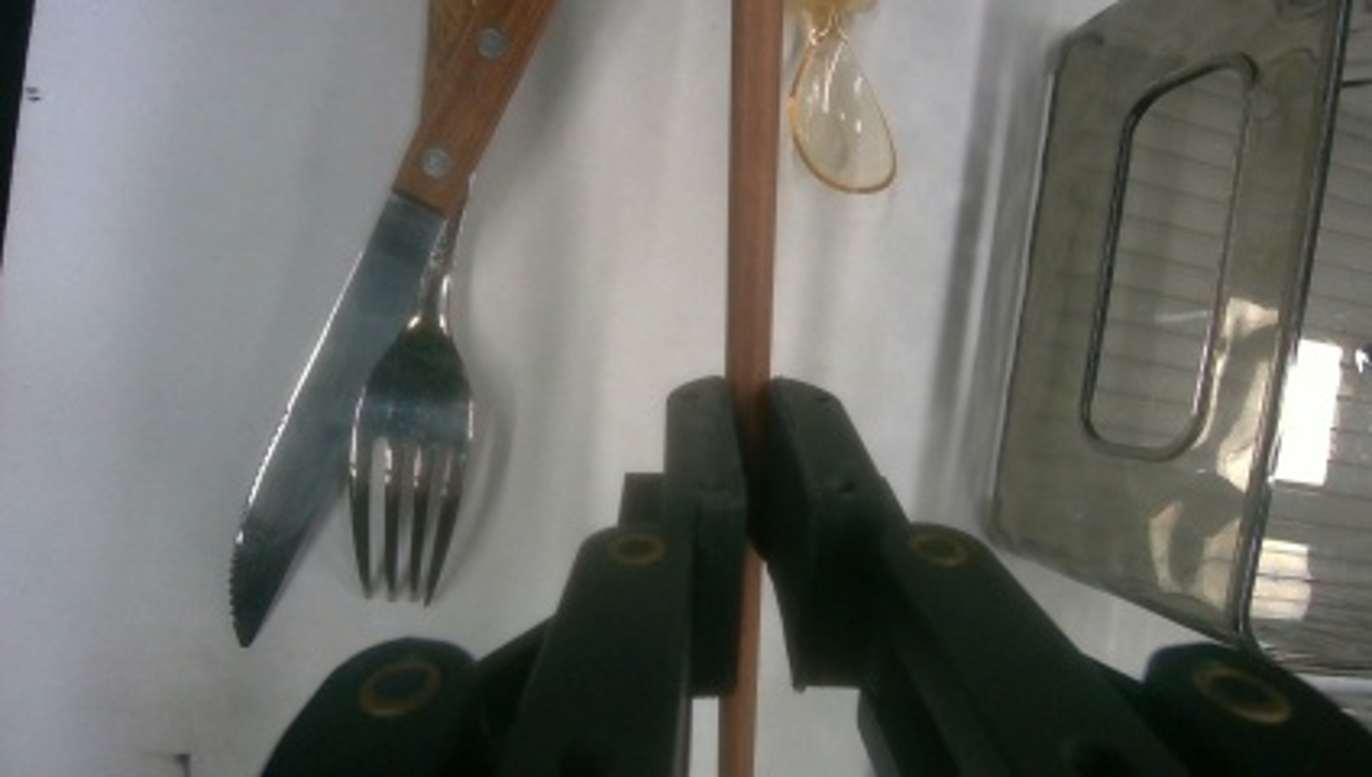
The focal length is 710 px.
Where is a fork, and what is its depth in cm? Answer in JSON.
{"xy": [412, 428], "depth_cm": 15.1}
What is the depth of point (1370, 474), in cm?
22.8
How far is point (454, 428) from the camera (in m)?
0.154
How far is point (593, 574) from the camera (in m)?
0.065
